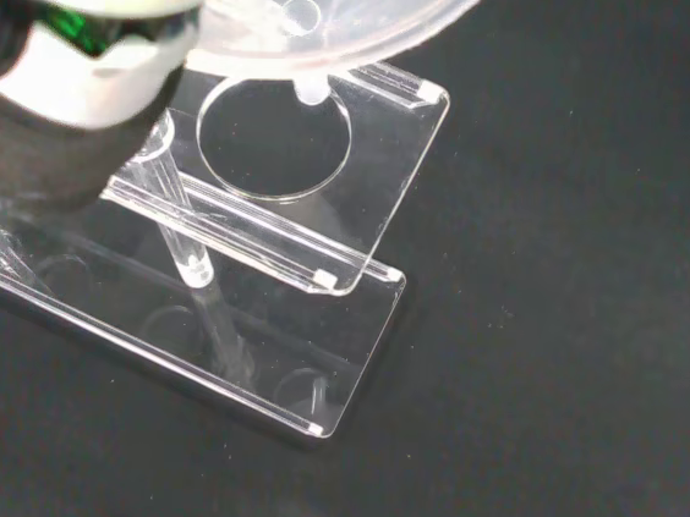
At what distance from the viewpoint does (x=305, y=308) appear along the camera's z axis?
1.273 feet

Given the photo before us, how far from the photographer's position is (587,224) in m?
0.413

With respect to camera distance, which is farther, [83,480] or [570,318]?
[570,318]

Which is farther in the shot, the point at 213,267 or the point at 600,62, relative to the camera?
the point at 600,62

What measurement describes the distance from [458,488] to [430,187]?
0.535 ft

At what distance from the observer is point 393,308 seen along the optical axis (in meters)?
0.388

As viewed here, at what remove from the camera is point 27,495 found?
350 mm

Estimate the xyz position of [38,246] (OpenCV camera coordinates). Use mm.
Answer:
(-161, -6, 400)

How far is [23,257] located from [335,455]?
19.3 centimetres

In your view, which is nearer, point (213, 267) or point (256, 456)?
point (256, 456)

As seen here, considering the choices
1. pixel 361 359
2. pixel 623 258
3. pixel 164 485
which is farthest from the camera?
pixel 623 258

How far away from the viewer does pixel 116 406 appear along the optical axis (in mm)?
368

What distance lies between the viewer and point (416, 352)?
0.381 metres

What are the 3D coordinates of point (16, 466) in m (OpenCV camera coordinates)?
(-0.153, 0.097, 0.356)

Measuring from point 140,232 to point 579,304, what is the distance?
237mm

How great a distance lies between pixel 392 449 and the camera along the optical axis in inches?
14.22

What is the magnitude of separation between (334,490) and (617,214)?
215 mm

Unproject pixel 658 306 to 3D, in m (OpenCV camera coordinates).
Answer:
(0.166, 0.025, 0.394)

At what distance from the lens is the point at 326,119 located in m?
0.387

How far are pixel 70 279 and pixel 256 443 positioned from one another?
130 mm

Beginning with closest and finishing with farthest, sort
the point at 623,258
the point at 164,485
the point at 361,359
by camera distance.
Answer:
the point at 164,485 → the point at 361,359 → the point at 623,258

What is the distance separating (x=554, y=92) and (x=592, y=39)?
0.049 m

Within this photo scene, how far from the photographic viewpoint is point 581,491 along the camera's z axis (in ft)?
1.165
